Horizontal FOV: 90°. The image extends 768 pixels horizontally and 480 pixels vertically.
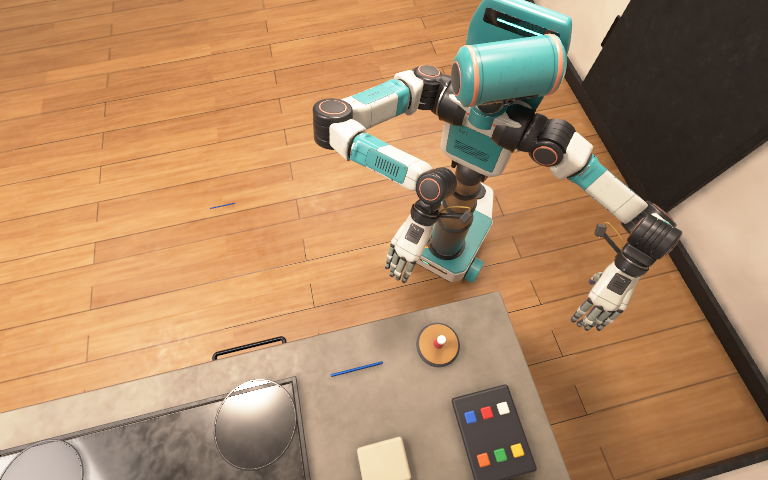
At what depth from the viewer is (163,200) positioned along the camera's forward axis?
2.378m

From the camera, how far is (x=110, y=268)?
7.219 feet

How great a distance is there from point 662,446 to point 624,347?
45.5 centimetres

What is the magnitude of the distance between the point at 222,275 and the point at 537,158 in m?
1.802

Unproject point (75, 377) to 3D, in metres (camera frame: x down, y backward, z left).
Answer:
(0.705, -1.960, 1.582)

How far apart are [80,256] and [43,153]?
2.905 feet

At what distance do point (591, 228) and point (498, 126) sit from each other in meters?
1.548

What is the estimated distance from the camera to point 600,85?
2412mm

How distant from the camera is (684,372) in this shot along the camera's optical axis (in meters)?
1.921

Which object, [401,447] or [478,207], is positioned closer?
[401,447]

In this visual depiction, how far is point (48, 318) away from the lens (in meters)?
2.088

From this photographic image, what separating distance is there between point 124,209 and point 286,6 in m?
2.027

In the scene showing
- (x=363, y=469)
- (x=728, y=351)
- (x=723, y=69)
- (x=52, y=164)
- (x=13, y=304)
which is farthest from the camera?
(x=52, y=164)

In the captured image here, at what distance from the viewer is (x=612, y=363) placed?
1944mm

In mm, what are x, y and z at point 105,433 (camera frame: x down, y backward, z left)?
(514, -1016, 740)

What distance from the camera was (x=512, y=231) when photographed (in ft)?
7.390

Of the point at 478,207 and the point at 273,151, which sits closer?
the point at 478,207

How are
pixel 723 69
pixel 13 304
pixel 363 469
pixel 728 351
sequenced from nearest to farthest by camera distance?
pixel 363 469 → pixel 723 69 → pixel 728 351 → pixel 13 304

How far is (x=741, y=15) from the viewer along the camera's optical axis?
1552mm

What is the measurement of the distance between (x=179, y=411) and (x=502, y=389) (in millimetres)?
874

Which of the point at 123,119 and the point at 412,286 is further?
the point at 123,119

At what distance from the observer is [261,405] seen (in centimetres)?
103.3

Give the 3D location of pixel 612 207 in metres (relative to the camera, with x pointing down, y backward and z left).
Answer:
(-0.087, -1.025, -0.613)
